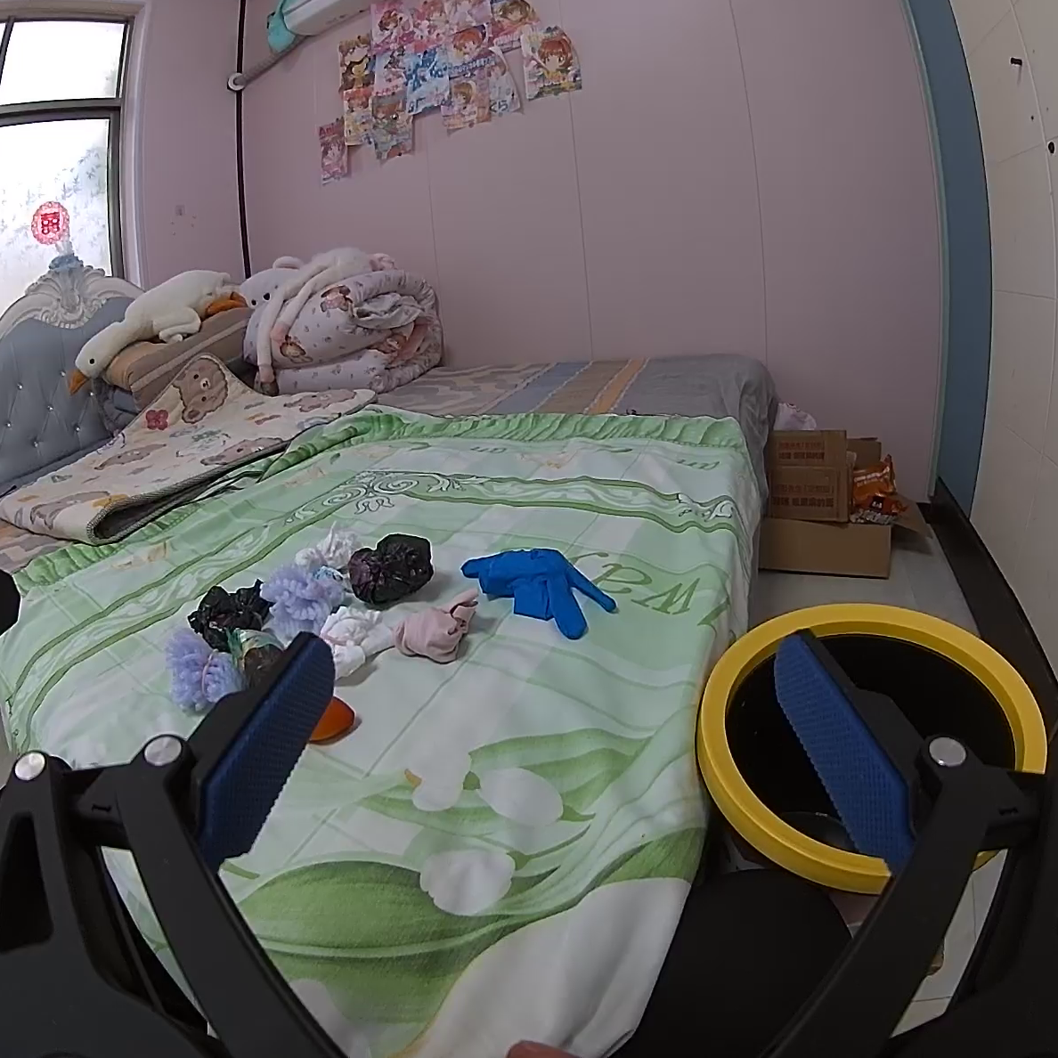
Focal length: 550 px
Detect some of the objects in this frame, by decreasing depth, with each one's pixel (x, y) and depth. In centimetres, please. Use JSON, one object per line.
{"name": "cardboard box", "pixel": [866, 452], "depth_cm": 158.7}
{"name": "white goose plush toy", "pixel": [174, 309], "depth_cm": 156.7}
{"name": "cardboard box", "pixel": [785, 544], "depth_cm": 145.6}
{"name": "cardboard box", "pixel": [809, 477], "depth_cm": 143.4}
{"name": "black plastic bag", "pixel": [399, 565], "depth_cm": 48.2}
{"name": "blue glove", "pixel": [541, 582], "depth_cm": 47.7}
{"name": "purple mesh bath puff", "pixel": [301, 600], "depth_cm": 44.3}
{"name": "black plastic bag", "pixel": [220, 612], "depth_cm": 41.7}
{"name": "pink cloth", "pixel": [435, 634], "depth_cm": 39.4}
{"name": "yellow-rimmed black bucket", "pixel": [944, 679], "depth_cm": 36.4}
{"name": "purple mesh bath puff", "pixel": [201, 675], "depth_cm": 32.8}

